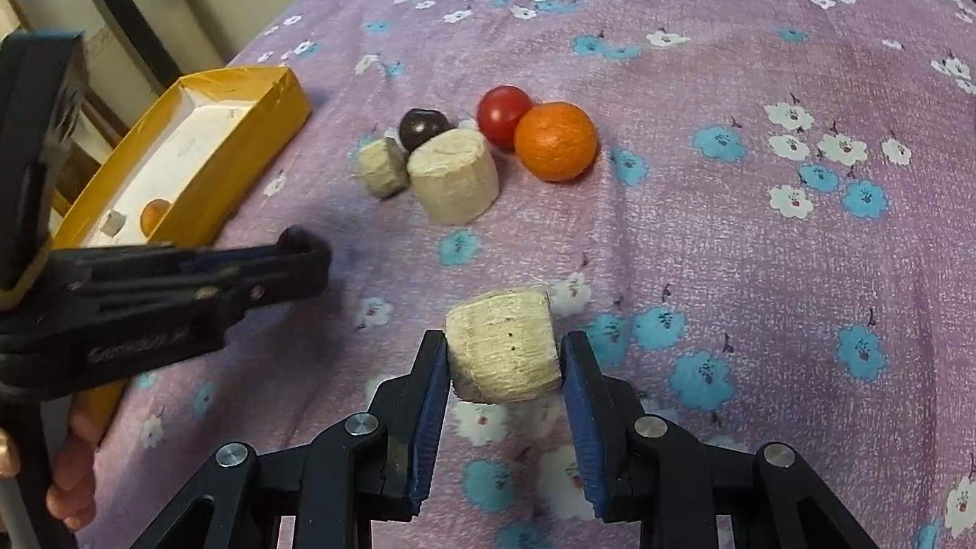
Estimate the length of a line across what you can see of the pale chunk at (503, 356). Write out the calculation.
Physical span ~ 3.0 cm
Opposite edges: (493, 291), (511, 403)
Span in pixels = sqrt((511 - 493)**2 + (403 - 291)**2) = 113 px
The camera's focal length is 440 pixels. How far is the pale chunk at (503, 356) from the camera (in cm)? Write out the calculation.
Depth = focal length * physical span / span in pixels = 440 * 3.0 / 113 = 11.7 cm
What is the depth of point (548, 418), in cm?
13.2
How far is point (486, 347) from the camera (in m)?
0.109
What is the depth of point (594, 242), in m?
0.165
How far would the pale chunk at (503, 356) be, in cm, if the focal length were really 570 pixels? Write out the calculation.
Depth = focal length * physical span / span in pixels = 570 * 3.0 / 113 = 15.1 cm
